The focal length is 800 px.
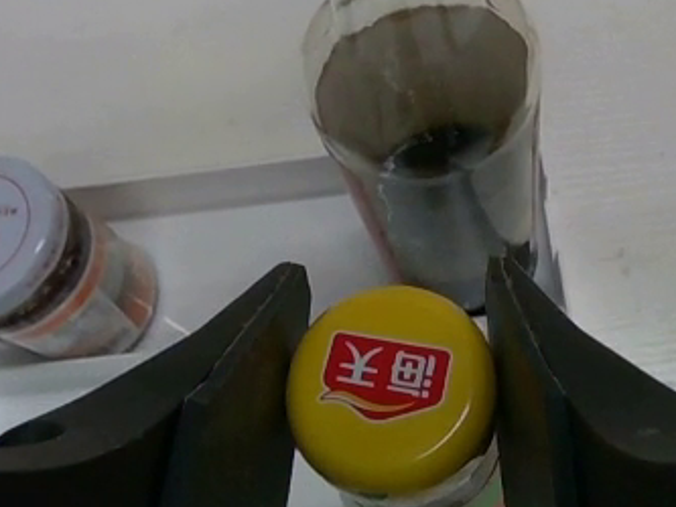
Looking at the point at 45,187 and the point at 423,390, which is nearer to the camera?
the point at 423,390

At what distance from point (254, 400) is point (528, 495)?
0.117ft

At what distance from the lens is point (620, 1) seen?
15.33 inches

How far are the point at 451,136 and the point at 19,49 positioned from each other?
35.1cm

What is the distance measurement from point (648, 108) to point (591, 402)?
32.1 cm

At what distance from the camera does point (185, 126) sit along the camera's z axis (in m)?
0.419

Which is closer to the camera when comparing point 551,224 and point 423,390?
point 423,390

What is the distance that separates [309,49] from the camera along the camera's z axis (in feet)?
0.659

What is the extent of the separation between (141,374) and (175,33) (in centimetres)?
37.7

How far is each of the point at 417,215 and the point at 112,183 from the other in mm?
191

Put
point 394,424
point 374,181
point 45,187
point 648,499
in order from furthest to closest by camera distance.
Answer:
1. point 45,187
2. point 374,181
3. point 394,424
4. point 648,499

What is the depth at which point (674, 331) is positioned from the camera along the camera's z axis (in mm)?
329

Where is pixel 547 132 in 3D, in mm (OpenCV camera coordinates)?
(100, -58, 373)

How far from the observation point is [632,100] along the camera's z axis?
36.8cm

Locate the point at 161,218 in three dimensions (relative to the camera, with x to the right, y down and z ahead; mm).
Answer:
(-85, -18, 398)

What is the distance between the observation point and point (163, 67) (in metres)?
0.436

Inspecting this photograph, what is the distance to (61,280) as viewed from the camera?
31.1cm

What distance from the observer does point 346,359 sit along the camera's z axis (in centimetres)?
11.9

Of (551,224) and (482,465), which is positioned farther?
(551,224)

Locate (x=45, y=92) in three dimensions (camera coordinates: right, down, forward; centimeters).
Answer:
(-15.9, -8.9, 44.8)

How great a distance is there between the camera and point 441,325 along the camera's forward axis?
12.0 centimetres

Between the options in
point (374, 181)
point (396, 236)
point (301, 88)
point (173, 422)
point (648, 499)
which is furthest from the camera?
point (301, 88)

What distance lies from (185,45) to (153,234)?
0.369 feet
